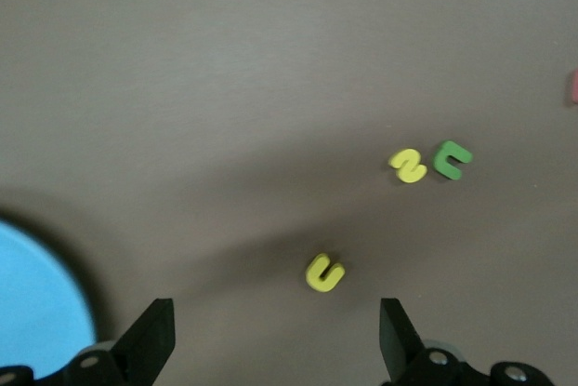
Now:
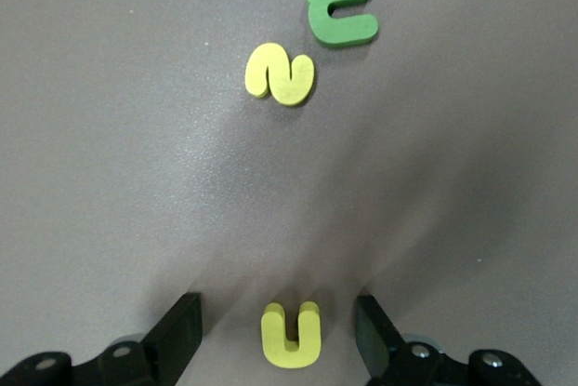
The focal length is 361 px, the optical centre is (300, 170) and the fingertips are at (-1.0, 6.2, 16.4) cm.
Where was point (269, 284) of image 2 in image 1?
[330, 244]
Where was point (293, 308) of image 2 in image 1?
[331, 261]
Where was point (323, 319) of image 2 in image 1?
[344, 275]
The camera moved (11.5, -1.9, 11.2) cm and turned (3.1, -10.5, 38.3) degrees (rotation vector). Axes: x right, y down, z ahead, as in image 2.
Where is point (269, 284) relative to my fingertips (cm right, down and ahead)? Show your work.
Match in image 1: (330, 244)
Lens distortion: small
Without the rotation = (330, 244) rotated by (-3.1, 10.5, -38.3) degrees = (443, 208)
Disparity in x = 443 - 269 = 174 px
Pixels from centre = 443 - 300 = 143 px
Depth = (focal length × move right - pixels from centre × move ahead) / disparity = (361 × 11.5 - 143 × 11.2) / 174 = (4151.5 - 1601.6) / 174 = 2549.9 / 174 = 14.7 cm
Right of the camera = (x - centre x) × depth / focal length = (269 - 300) × 14.7 / 361 = -1.3 cm
Down from the camera = (y - centre y) × depth / focal length = (284 - 170) × 14.7 / 361 = 4.6 cm
Offset = (right, down, depth) - fingertips = (-1.3, 4.6, 14.7) - (-1.0, 6.2, 16.4) = (-0.3, -1.6, -1.7) cm
Between the fingers? maybe
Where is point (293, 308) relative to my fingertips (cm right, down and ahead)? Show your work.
Match in image 1: (331, 261)
Lens distortion: small
Without the rotation = (331, 261) rotated by (-3.1, 10.5, -38.3) degrees = (456, 222)
Disparity in x = 456 - 293 = 163 px
Pixels from centre = 456 - 300 = 156 px
Depth = (focal length × move right - pixels from centre × move ahead) / disparity = (361 × 11.5 - 156 × 11.2) / 163 = (4151.5 - 1747.2) / 163 = 2404.3 / 163 = 14.8 cm
Right of the camera = (x - centre x) × depth / focal length = (293 - 300) × 14.8 / 361 = -0.3 cm
Down from the camera = (y - centre y) × depth / focal length = (308 - 170) × 14.8 / 361 = 5.7 cm
Offset = (right, down, depth) - fingertips = (-0.3, 5.7, 14.8) - (-1.0, 6.2, 16.4) = (0.7, -0.5, -1.6) cm
Between the fingers? yes
